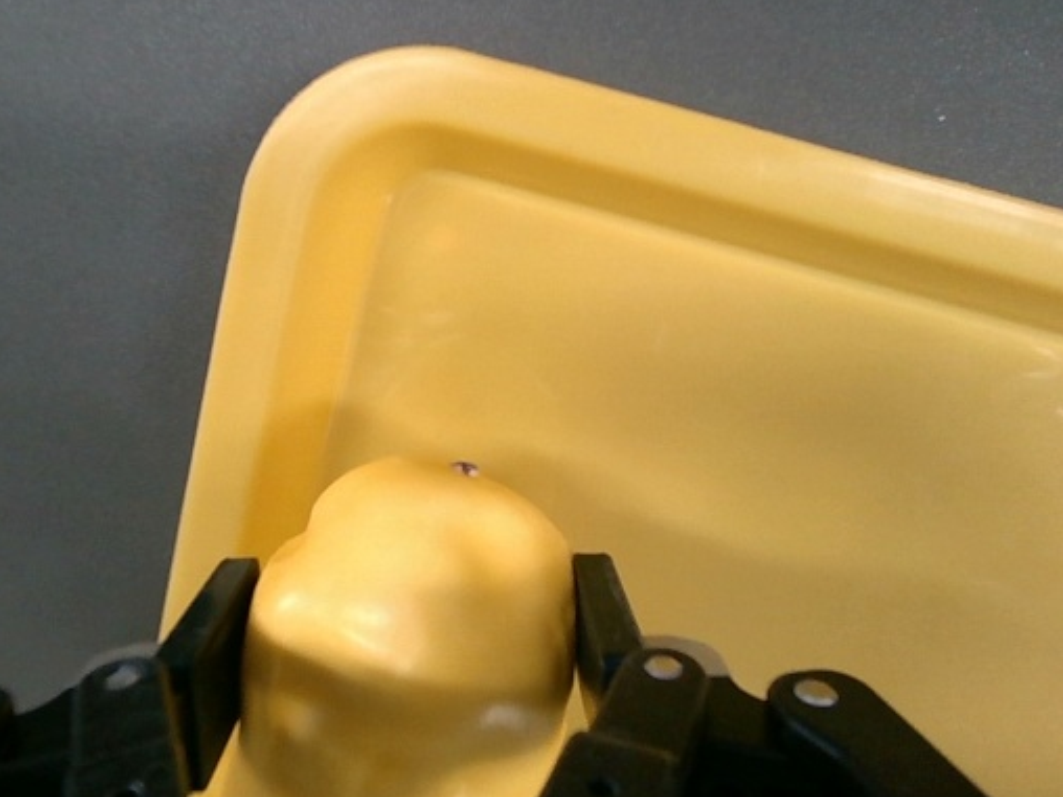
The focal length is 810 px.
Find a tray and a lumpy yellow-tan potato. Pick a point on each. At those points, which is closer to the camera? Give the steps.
Tray: at (735, 419), depth ≈ 18.7 cm
Lumpy yellow-tan potato: at (404, 639), depth ≈ 12.5 cm
Compare the depths: 12.5 < 18.7
Closer to the camera: lumpy yellow-tan potato
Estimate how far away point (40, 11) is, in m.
0.184
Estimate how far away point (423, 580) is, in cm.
13.1
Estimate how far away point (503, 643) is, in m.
0.129
